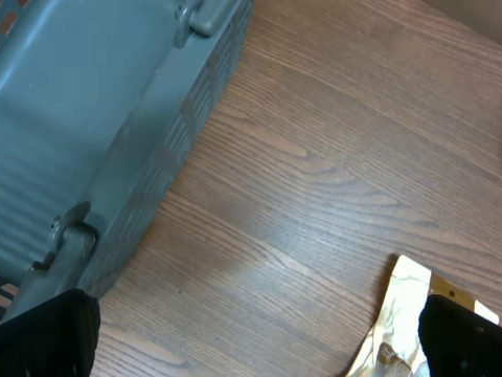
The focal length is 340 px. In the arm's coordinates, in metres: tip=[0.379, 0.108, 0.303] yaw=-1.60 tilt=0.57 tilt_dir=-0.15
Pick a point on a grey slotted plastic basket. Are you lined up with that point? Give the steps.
Grey slotted plastic basket: at (45, 136)
Where the gripper would land: (234, 245)
Gap right in the image ~ -0.223 m
Gap up in the image ~ 0.124 m
Image right, in the arm's axes = (cos(yaw), sin(yaw)) = (cos(-1.60), sin(-1.60)) = (-0.029, -1.000)
Image up, in the arm's axes = (-sin(yaw), cos(yaw)) = (1.000, -0.029)
Move = gap right * image right + gap up * image up = -0.223 * (-0.029, -1.000) + 0.124 * (1.000, -0.029) = (0.130, 0.219) m
New position = tip + move = (0.379, 0.108) + (0.130, 0.219) = (0.509, 0.327) m
Distance to move = sqrt(0.130**2 + 0.219**2) = 0.255 m
Lined up (within 0.02 m)? 0.255 >= 0.02, so no
